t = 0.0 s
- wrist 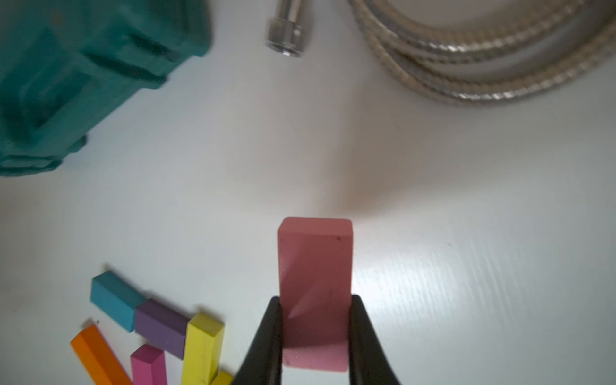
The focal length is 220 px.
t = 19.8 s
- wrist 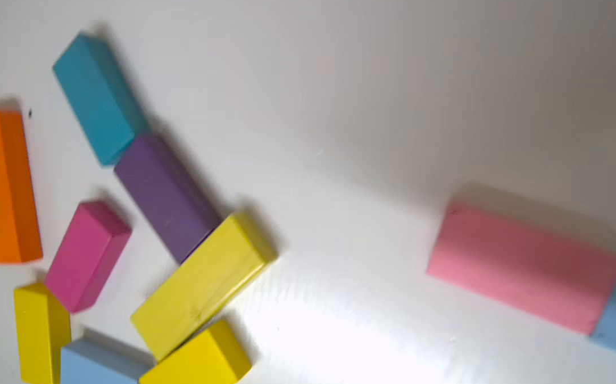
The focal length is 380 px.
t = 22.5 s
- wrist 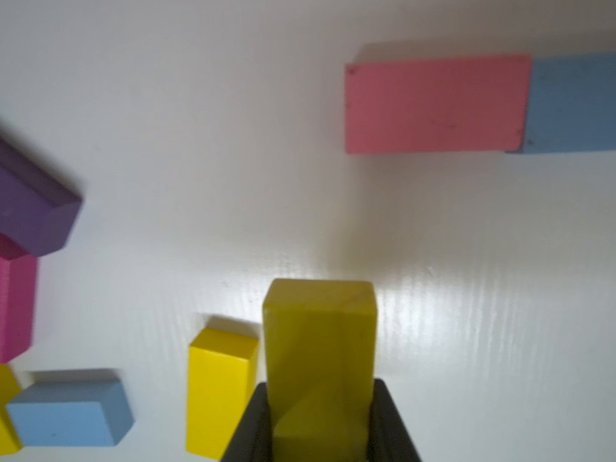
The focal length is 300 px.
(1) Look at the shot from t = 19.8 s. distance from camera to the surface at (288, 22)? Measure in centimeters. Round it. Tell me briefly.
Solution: About 18 cm from the camera.
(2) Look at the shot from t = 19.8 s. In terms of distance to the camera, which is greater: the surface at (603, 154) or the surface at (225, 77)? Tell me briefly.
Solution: The surface at (225, 77), by depth.
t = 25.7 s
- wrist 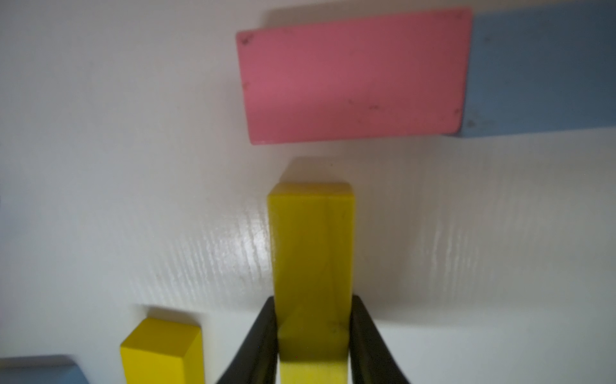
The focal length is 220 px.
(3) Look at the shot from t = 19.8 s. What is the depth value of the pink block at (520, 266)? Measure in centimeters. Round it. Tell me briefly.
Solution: I'd say 14 cm.
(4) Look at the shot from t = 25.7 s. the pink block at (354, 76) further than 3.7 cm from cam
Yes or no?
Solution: Yes.
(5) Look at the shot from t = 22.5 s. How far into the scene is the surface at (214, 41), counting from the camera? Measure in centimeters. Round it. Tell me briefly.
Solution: Somewhere near 12 cm.
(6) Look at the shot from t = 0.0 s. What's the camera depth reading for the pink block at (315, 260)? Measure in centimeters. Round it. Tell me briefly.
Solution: That's 8 cm.
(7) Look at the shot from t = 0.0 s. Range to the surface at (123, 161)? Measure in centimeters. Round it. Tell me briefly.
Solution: It's 20 cm away.
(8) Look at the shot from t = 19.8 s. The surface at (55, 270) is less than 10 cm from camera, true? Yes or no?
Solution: No.
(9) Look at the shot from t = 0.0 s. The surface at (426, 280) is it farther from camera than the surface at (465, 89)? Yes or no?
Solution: Yes.
